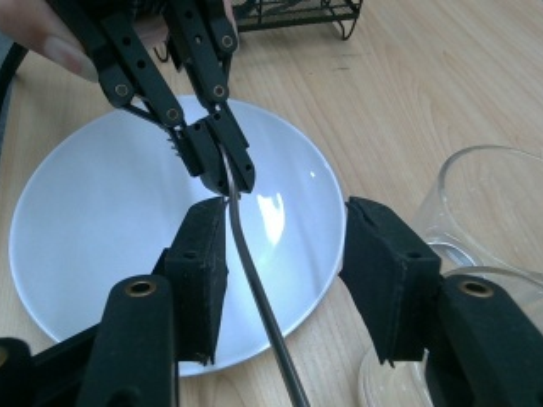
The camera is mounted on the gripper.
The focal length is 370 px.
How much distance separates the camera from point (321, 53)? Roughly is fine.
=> 15 inches
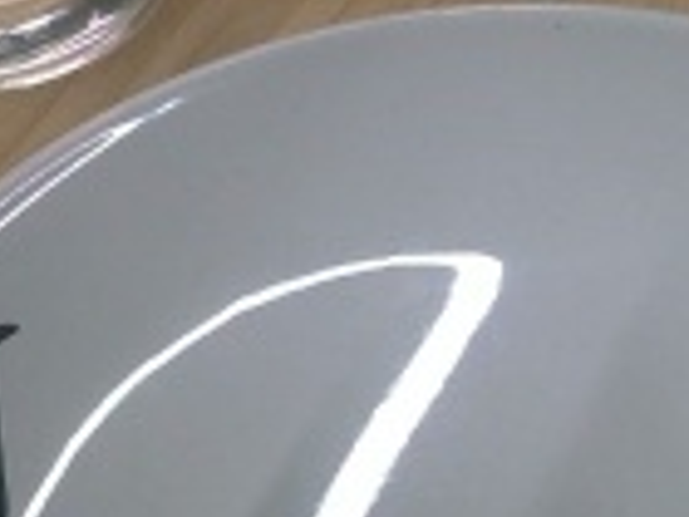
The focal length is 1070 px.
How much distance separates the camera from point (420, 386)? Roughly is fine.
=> 6 inches
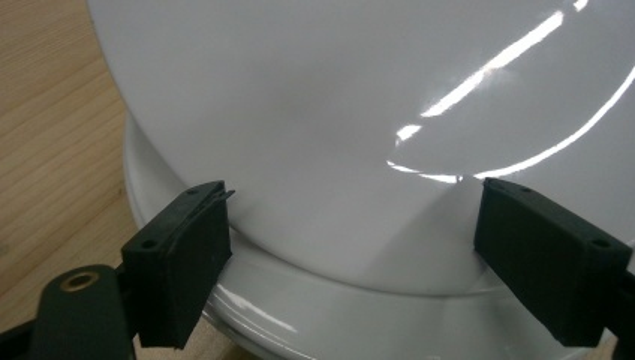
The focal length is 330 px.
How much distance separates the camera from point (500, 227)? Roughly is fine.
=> 3 inches
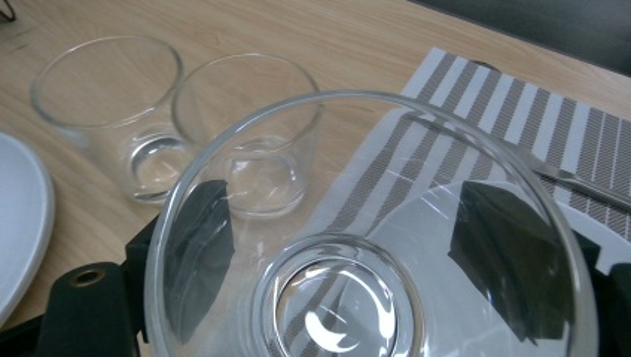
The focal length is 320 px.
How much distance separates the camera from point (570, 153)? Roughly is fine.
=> 10 inches
